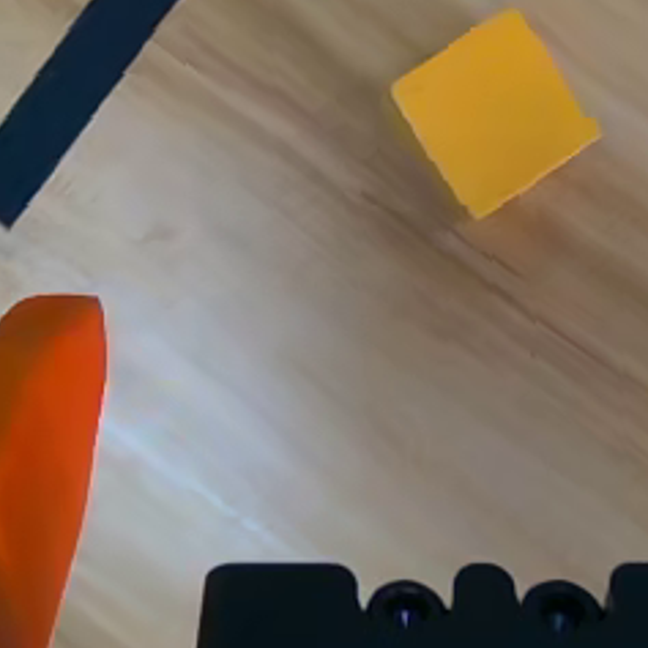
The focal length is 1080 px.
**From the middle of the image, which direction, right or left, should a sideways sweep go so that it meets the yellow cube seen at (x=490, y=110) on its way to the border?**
right

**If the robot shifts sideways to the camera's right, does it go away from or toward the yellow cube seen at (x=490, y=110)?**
toward

